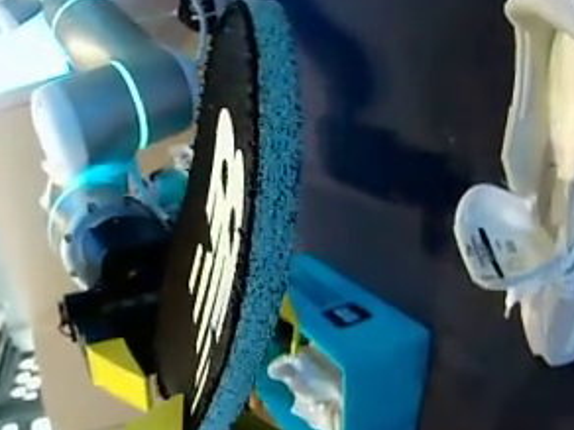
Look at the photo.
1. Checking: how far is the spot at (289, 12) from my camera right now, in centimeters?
Roughly 65.6 cm.
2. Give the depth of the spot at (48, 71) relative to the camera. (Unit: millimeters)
Roughly 1684 mm.
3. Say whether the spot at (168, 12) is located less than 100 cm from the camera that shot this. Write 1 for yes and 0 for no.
0
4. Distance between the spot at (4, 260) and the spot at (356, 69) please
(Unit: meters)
Roughly 2.485 m.
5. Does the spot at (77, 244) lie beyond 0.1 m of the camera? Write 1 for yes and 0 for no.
1
